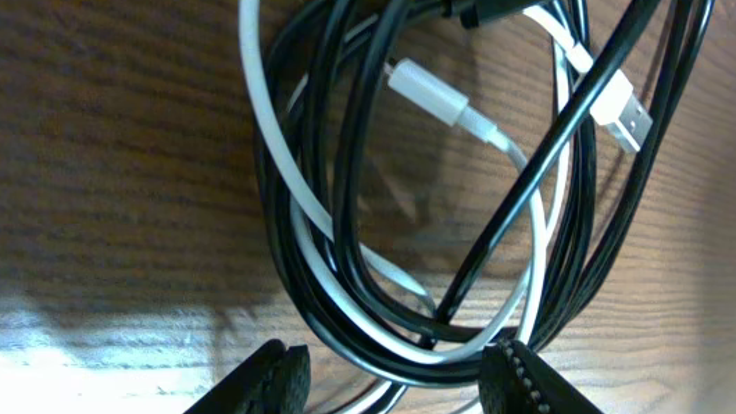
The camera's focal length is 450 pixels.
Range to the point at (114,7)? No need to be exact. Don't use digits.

eight centimetres

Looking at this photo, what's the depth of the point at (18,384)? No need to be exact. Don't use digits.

nine centimetres

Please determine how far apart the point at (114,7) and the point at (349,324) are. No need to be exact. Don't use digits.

eight centimetres

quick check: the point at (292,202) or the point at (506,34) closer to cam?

the point at (292,202)

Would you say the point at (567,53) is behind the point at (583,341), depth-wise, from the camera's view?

no

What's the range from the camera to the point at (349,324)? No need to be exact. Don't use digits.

ten centimetres

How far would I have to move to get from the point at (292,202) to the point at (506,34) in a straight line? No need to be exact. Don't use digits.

seven centimetres

